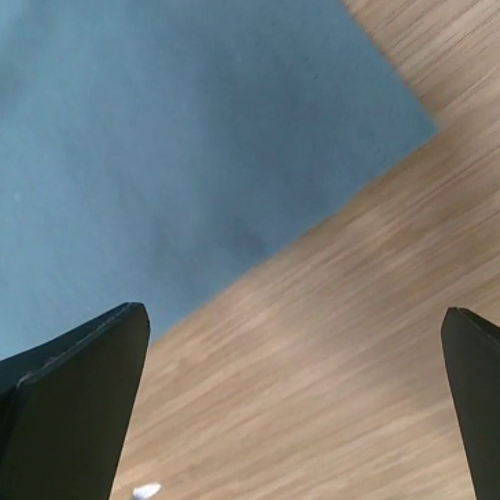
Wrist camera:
which way do i move the gripper sideways to line up with the grey-blue cloth located at (109, 114)?
A) left
B) right
A) left
How should the gripper move sideways to get away from the small white scrap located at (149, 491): to the left or to the right?
A) right
B) left
A) right
The small white scrap won't move. To reach it, does the grey-blue cloth located at (109, 114) go up or down in the image?
A) down
B) up
A) down
